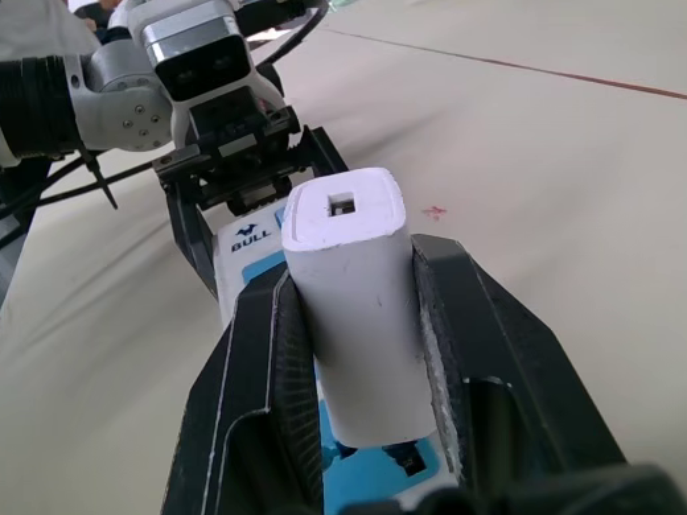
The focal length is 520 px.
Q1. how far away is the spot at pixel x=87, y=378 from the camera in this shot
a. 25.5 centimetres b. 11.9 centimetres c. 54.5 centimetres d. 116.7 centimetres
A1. a

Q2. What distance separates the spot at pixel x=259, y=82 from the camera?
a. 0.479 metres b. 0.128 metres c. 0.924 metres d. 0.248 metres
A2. d

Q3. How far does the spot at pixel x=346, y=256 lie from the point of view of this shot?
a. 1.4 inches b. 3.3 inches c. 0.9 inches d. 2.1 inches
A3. b

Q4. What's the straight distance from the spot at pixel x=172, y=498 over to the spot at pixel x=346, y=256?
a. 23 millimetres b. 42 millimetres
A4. b

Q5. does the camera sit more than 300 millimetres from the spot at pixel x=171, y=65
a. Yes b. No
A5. b

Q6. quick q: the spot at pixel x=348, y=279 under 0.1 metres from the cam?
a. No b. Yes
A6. b

